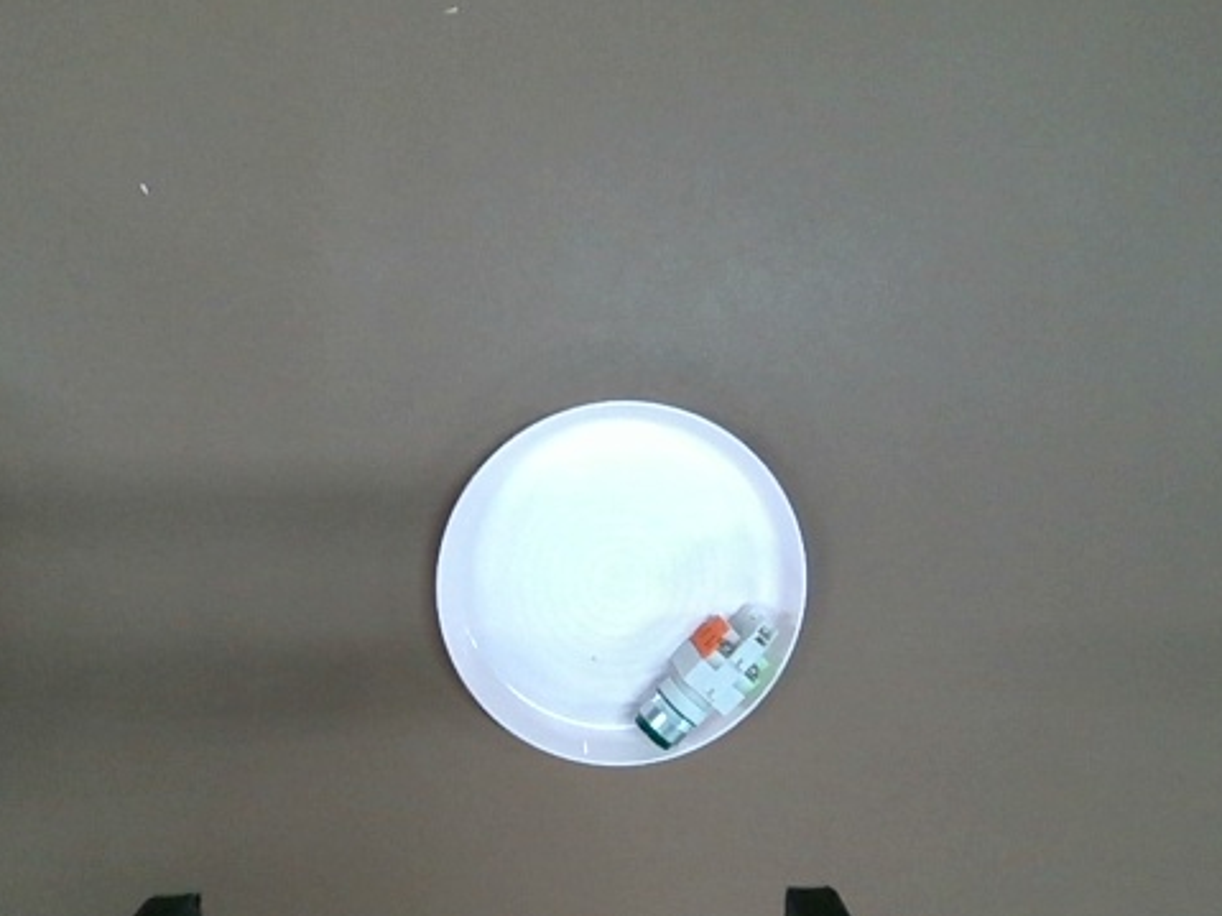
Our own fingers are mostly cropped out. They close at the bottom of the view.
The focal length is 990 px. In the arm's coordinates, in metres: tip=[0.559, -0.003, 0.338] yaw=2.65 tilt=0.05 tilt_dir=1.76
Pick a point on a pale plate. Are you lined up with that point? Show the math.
Pale plate: at (580, 549)
Spot straight below the gripper: (511, 567)
Error right in the image ~ 0.036 m
Error up in the image ~ 0.008 m
Image right, in the arm's axes = (cos(yaw), sin(yaw)) = (cos(2.65), sin(2.65)) = (-0.882, 0.472)
Image up, in the arm's axes = (-sin(yaw), cos(yaw)) = (-0.472, -0.882)
Move = error right * image right + error up * image up = 0.036 * (-0.882, 0.472) + 0.008 * (-0.472, -0.882) = (-0.036, 0.010) m
Target = tip + move = (0.559, -0.003) + (-0.036, 0.010) = (0.523, 0.007) m
Length of the move = sqrt((-0.036)**2 + 0.010**2) = 0.037 m
Lined up (within 0.02 m)? 0.037 >= 0.02, so no
